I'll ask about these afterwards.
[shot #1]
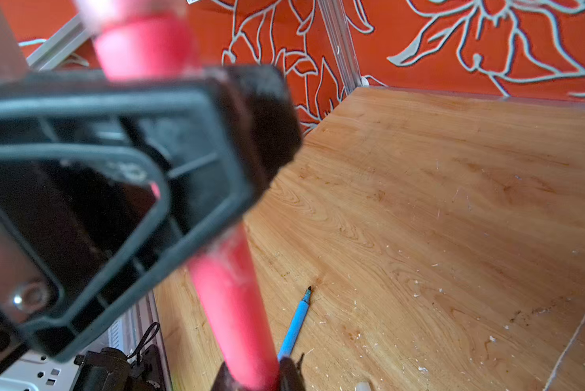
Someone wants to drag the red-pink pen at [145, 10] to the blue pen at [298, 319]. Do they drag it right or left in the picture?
Right.
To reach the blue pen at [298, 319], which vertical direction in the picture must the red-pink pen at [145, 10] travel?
Down.
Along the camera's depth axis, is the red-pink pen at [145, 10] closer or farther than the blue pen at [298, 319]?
Closer.
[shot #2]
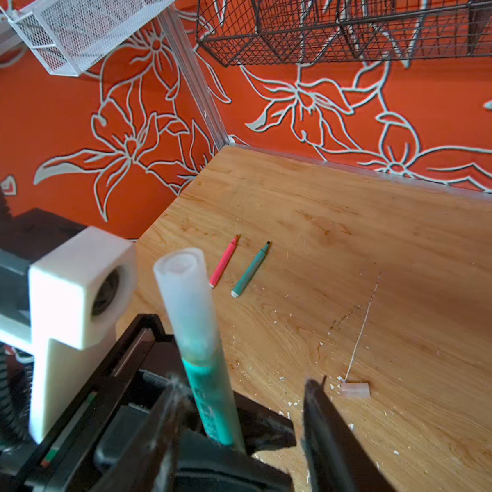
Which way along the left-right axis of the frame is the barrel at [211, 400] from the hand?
Left.
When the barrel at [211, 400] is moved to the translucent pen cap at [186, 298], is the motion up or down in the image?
Up.
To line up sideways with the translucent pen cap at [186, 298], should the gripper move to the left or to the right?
Left.
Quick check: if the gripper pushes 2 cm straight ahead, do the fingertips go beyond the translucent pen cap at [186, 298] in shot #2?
Yes.
